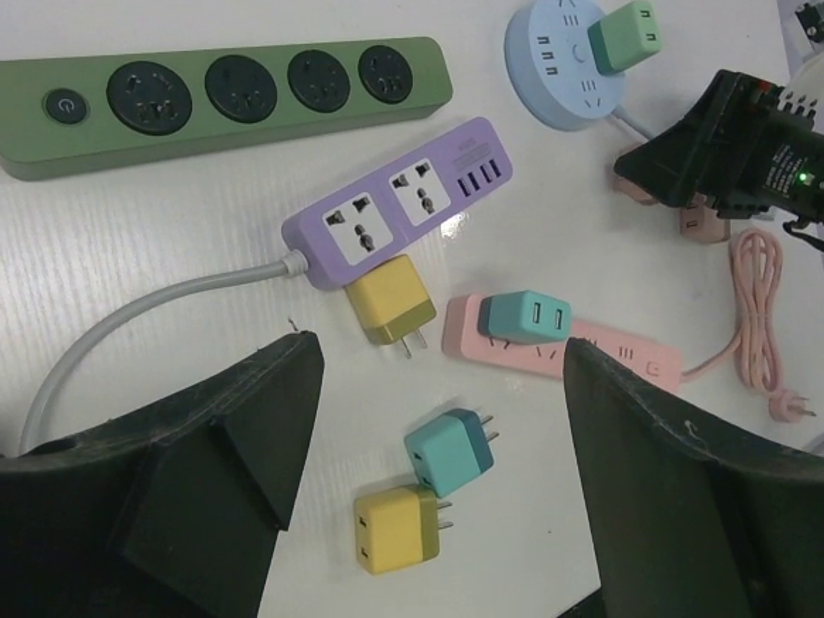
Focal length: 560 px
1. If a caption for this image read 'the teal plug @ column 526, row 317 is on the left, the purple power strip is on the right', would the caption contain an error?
yes
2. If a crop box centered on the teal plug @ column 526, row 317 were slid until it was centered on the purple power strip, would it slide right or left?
left
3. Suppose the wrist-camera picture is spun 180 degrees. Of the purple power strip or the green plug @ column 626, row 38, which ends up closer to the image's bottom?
the green plug
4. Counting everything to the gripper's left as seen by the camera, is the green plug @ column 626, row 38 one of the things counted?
no
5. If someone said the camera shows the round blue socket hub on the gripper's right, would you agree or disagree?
agree
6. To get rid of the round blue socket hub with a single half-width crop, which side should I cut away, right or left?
right
